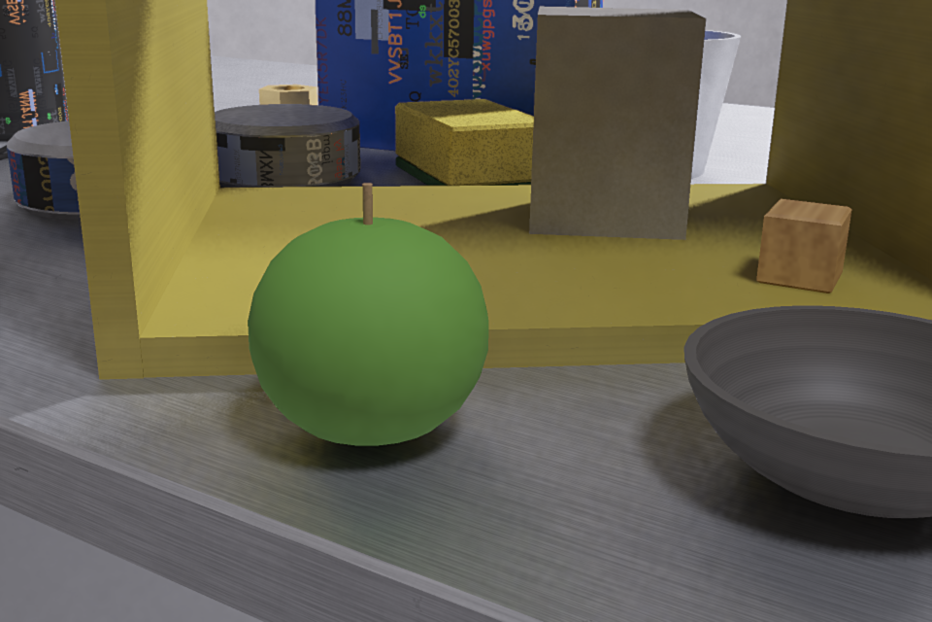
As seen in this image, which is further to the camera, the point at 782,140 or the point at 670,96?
the point at 782,140

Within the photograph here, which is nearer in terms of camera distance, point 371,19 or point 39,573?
point 371,19

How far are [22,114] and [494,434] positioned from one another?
0.50m

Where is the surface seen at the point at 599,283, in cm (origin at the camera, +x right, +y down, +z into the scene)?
(4.7, -1.0, 35.7)

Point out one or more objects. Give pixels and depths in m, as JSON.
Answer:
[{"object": "block", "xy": [804, 245], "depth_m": 0.348}]

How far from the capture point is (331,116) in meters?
0.55

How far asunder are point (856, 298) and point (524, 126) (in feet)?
0.74

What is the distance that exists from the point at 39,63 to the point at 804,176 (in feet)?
1.56

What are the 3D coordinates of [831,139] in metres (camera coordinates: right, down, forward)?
(0.159, -0.075, 0.441)

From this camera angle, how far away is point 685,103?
0.39m

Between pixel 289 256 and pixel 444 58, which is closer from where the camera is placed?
pixel 289 256

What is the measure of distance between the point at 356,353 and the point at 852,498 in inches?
4.51

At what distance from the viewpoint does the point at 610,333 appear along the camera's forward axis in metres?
0.32

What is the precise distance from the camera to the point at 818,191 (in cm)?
45.4

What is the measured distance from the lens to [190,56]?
40.6 centimetres

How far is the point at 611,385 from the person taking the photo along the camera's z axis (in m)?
0.31

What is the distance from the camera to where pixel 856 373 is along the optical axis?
0.28m

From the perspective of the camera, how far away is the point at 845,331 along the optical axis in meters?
0.29
